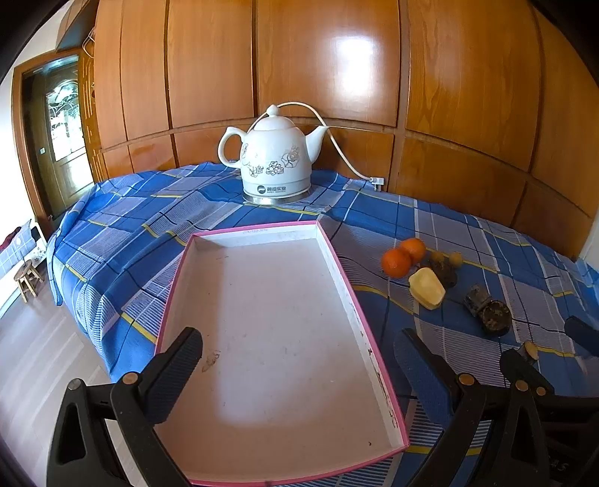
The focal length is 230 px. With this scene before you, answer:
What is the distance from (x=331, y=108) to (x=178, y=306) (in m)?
0.535

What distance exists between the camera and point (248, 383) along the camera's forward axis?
0.176m

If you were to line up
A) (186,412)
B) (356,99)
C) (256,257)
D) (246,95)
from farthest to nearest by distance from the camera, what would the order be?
(246,95) > (356,99) > (256,257) > (186,412)

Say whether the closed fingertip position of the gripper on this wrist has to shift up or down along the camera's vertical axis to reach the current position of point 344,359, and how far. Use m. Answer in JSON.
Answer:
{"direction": "down", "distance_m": 0.055}

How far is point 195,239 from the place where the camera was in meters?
0.313

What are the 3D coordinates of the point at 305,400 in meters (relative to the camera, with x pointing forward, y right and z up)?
(0.165, 0.006, -0.114)

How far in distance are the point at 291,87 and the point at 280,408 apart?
2.109ft

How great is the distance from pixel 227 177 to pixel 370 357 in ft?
1.773

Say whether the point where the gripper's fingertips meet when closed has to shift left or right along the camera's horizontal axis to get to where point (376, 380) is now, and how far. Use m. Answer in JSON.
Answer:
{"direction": "right", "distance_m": 0.066}

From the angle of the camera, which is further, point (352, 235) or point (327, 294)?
point (352, 235)

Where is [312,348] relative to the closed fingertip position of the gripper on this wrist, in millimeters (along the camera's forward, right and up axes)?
(74, 14, -47)

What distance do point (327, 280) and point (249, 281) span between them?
0.093 m

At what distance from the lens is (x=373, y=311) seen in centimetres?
22.3

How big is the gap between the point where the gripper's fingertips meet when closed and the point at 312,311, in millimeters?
112

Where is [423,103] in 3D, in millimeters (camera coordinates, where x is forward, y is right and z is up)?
(376, 288, 361)

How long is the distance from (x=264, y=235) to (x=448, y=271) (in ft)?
0.881

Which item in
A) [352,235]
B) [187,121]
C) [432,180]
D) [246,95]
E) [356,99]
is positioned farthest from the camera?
[187,121]

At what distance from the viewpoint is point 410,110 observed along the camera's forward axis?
1.308ft

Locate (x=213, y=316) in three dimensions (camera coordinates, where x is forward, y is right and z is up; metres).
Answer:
(0.233, -0.091, -0.059)

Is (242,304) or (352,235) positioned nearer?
(242,304)

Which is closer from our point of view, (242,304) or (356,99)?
(242,304)

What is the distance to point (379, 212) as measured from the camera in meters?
0.421

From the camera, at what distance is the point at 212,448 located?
4.97 inches

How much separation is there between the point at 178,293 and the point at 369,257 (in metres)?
0.256

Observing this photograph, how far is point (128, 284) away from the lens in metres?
0.255

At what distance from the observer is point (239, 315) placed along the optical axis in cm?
23.5

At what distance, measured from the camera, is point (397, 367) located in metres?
0.180
